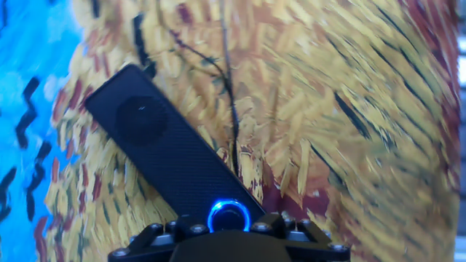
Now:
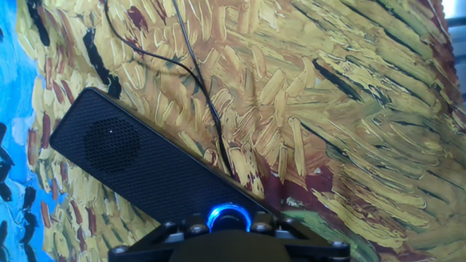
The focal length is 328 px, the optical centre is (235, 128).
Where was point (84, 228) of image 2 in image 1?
[88, 191]
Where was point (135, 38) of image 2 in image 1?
[178, 32]
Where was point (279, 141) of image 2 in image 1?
[288, 157]
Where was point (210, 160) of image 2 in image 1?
[221, 157]
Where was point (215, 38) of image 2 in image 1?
[251, 49]
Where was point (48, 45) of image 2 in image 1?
[98, 17]
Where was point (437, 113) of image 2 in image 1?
[434, 168]
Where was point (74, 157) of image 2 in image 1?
[105, 123]
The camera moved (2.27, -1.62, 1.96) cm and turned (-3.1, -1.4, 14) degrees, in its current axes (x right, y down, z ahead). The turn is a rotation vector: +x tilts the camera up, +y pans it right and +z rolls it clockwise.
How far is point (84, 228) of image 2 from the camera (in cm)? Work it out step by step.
Match in image 1: (88, 191)
Lens distortion: small
Corrected for the turn = (88, 191) rotated by (3.1, 1.4, -14) degrees = (116, 204)
Shift in x = 116 - 84 = 32 px
Pixels from centre = 116 - 235 = -119 px
Depth = (focal length · move right - pixels from centre · move ahead) / shift = (328 · 2.27 - (-119) · 1.96) / 32 = (744.56 - (-233.24)) / 32 = 977.8 / 32 = 30.6 cm
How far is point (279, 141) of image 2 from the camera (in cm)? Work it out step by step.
Match in image 1: (288, 157)
Lens distortion: small
Corrected for the turn = (288, 157) rotated by (3.1, 1.4, -14) degrees = (299, 125)
Shift in x = 299 - 279 = 20 px
Pixels from centre = 299 - 235 = 64 px
Depth = (focal length · move right - pixels from centre · move ahead) / shift = (328 · 2.27 - 64 · 1.96) / 20 = (744.56 - 125.44) / 20 = 619.12 / 20 = 31.0 cm
